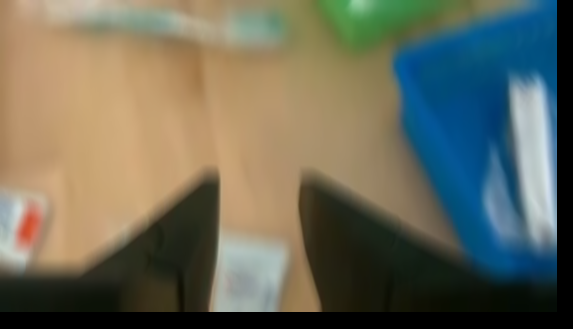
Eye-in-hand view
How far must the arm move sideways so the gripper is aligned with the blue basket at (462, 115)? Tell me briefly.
That's 11.1 cm right.

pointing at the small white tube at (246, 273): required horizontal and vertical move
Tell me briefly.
Correction is 0.3 cm left and 7.7 cm down.

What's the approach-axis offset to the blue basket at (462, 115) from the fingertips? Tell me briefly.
It's 10.0 cm.

